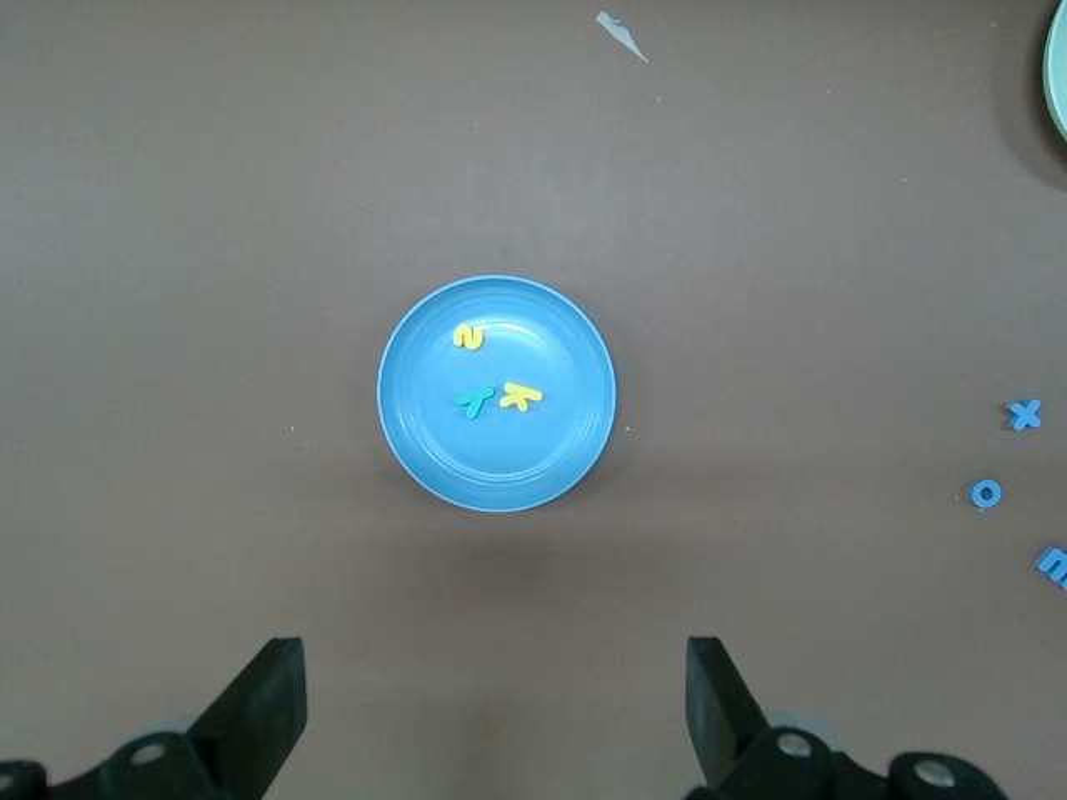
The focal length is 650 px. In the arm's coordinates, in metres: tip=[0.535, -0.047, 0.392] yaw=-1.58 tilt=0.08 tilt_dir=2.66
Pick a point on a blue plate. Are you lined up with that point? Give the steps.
Blue plate: at (502, 334)
Spot straight below the gripper: (543, 407)
Offset right in the image ≈ -0.034 m
Offset up in the image ≈ 0.063 m
Image right, in the arm's axes = (cos(yaw), sin(yaw)) = (cos(-1.58), sin(-1.58)) = (-0.009, -1.000)
Image up, in the arm's axes = (-sin(yaw), cos(yaw)) = (1.000, -0.009)
Move = offset right × image right + offset up × image up = -0.034 × (-0.009, -1.000) + 0.063 × (1.000, -0.009) = (0.063, 0.033) m
Goal = tip + move = (0.535, -0.047) + (0.063, 0.033) = (0.598, -0.014) m
Distance to move = √(0.063² + 0.033²) = 0.071 m
Lined up (within 0.02 m)? 0.071 ≥ 0.02, so no
